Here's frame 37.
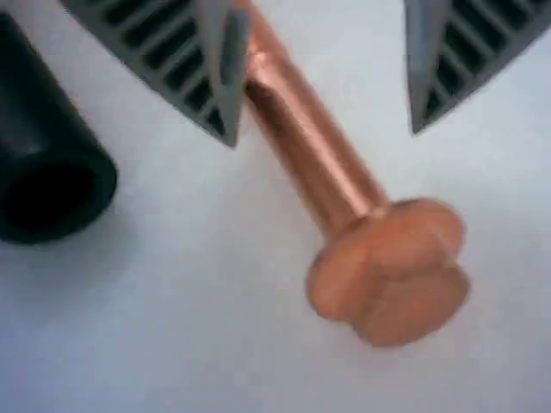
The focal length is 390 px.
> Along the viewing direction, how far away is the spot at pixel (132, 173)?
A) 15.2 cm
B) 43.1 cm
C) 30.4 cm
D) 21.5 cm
A)
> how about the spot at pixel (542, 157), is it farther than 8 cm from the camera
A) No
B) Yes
B)
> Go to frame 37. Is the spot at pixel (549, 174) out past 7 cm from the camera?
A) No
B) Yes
B)
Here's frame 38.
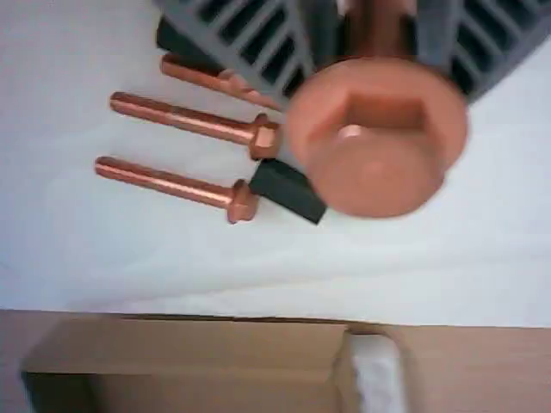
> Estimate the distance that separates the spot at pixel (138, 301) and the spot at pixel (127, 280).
2.0 cm
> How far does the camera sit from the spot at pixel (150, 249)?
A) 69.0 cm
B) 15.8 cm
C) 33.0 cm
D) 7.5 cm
C)
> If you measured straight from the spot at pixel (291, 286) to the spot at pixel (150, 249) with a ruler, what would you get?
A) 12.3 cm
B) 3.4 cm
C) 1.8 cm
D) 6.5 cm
A)
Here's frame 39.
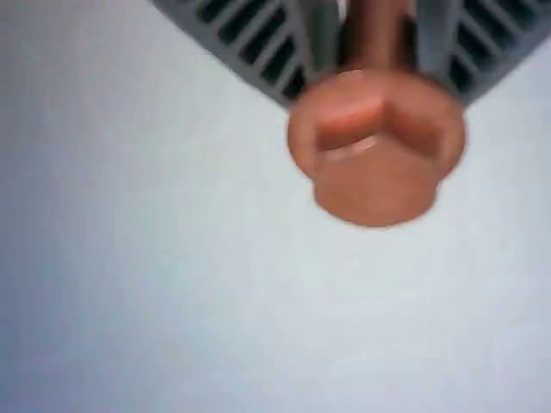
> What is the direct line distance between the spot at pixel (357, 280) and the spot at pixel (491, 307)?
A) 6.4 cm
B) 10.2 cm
B)
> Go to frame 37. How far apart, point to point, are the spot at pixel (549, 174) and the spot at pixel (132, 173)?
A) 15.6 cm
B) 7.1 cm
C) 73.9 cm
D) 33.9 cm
A)
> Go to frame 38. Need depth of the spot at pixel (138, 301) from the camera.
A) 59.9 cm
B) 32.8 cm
B)
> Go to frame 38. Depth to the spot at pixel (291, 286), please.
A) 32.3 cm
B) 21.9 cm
A)
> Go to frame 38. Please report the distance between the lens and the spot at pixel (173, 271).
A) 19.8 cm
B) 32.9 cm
B)
